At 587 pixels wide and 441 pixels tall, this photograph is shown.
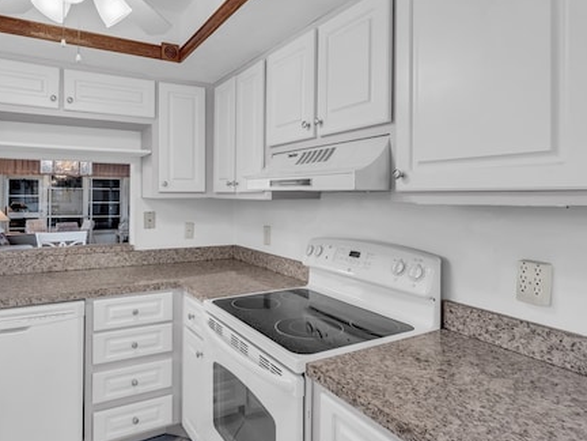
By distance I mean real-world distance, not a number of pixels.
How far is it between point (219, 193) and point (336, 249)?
3.00ft

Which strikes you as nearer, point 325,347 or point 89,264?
point 325,347

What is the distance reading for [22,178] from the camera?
228 cm

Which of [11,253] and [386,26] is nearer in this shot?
[386,26]

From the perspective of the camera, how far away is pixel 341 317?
168 centimetres

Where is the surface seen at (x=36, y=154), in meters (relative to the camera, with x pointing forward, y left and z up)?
(2.28, 1.59, 0.41)

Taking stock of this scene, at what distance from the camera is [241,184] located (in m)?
2.23

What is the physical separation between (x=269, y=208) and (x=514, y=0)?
70.6 inches

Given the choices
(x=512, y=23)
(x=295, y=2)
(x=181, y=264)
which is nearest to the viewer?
(x=512, y=23)

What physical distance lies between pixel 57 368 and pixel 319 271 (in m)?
1.36

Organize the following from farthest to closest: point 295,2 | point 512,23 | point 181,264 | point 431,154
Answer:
point 181,264 → point 295,2 → point 431,154 → point 512,23

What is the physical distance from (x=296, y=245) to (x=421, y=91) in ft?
4.30

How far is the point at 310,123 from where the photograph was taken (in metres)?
1.67

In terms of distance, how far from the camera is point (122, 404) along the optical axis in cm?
210

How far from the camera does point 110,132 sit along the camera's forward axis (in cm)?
250

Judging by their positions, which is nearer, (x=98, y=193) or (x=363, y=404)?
(x=363, y=404)

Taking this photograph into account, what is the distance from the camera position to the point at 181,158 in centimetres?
246

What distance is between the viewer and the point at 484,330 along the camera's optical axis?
1.43 metres

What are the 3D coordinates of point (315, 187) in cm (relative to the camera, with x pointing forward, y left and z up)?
(149, -8, 13)

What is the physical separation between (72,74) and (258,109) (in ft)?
3.63

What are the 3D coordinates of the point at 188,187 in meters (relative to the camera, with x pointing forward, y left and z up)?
(2.50, 0.68, 0.22)

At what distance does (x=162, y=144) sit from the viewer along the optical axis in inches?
94.3

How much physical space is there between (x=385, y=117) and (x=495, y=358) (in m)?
0.82
